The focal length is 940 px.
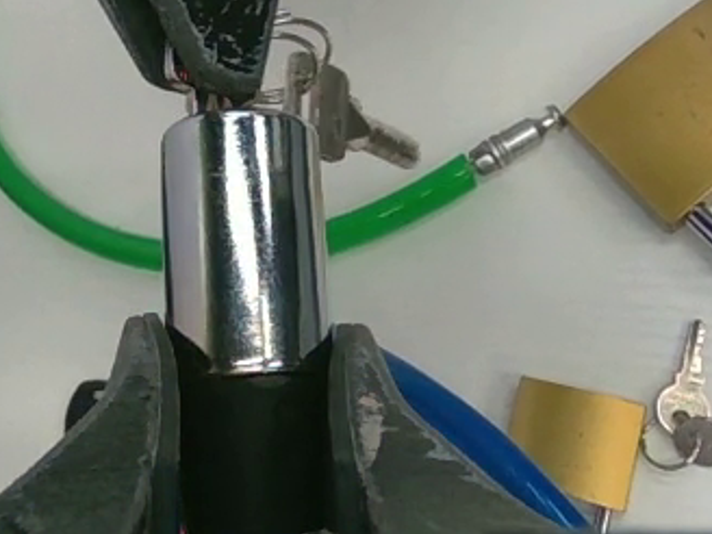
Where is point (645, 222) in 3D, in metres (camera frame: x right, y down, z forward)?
(0.090, -0.014, 0.302)

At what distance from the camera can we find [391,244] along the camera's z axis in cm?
32.7

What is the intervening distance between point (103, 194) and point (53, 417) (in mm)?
90

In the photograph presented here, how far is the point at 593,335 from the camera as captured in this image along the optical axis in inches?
11.72

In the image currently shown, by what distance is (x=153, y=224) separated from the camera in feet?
1.183

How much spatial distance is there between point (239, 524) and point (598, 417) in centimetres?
18.0

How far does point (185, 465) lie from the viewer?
89 mm

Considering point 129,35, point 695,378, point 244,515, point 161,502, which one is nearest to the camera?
point 161,502

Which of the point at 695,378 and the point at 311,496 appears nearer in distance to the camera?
the point at 311,496

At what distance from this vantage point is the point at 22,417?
13.98 inches

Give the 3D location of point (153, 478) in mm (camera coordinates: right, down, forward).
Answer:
(-19, 20, 87)

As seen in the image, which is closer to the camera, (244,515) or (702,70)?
(244,515)

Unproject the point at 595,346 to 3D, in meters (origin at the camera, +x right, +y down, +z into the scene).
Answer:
(0.073, 0.024, 0.297)

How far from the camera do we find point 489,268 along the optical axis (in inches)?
12.35

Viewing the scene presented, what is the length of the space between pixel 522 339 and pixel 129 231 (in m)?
0.157

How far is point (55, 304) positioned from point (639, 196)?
220 millimetres

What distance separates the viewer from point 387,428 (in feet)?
0.327

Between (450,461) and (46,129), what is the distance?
1.118 feet

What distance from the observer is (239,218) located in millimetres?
129

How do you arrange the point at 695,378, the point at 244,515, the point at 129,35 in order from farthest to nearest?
the point at 695,378 > the point at 129,35 > the point at 244,515

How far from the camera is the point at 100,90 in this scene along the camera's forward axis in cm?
38.8

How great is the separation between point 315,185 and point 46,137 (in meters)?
0.286

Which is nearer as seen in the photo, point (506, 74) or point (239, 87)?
point (239, 87)
